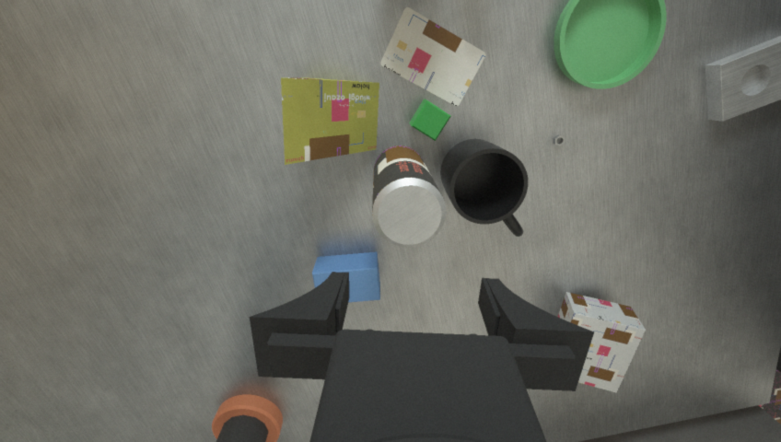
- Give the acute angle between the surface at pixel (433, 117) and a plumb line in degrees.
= 90
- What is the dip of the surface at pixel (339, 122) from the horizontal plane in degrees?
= 50
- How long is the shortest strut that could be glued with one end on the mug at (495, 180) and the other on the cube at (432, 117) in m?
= 0.023
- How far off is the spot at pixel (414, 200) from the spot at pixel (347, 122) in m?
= 0.121
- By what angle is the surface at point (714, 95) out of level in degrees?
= 90
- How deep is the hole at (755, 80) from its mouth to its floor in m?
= 0.010
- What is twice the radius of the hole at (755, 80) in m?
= 0.027
